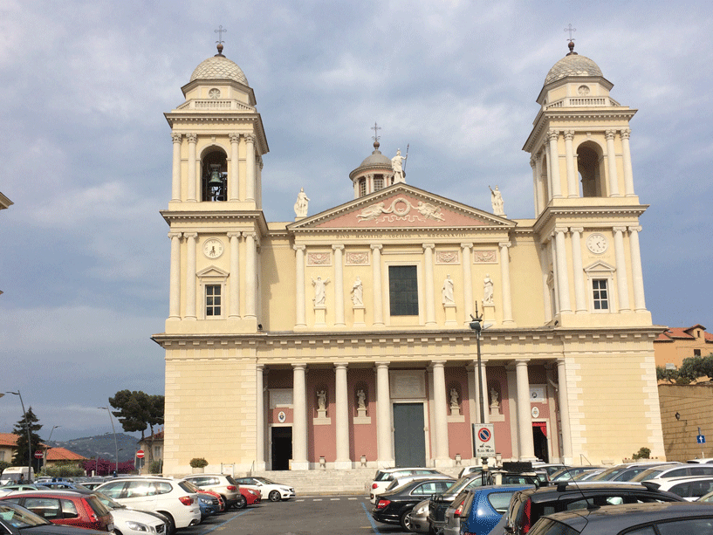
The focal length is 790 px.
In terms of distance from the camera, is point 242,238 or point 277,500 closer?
point 277,500

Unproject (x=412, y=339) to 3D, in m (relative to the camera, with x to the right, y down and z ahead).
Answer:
(2.93, 3.76, 41.58)

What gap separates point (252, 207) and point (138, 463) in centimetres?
2665

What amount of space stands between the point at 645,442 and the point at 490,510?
30172mm

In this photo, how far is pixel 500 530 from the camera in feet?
34.6

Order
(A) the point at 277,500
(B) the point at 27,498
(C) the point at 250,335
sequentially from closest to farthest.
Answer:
(B) the point at 27,498
(A) the point at 277,500
(C) the point at 250,335

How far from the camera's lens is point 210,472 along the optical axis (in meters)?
39.0

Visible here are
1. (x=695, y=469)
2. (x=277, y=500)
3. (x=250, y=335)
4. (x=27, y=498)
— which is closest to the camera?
(x=27, y=498)

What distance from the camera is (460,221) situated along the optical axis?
4446 centimetres

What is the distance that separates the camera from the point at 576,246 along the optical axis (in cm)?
4195

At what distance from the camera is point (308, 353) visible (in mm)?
41615

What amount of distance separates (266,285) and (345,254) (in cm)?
472

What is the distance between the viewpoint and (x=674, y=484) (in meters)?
16.4

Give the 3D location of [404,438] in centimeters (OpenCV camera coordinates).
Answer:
(260, 927, 4290)

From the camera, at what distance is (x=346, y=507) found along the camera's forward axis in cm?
2867

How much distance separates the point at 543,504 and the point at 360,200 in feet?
117

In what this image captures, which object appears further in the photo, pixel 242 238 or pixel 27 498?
pixel 242 238

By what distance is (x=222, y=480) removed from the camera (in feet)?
95.2

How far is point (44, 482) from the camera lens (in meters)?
36.0

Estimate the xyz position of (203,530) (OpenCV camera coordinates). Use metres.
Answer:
(-4.19, 7.21, 21.83)

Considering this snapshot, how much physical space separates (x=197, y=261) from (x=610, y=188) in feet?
74.1

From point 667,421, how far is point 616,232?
10983 mm
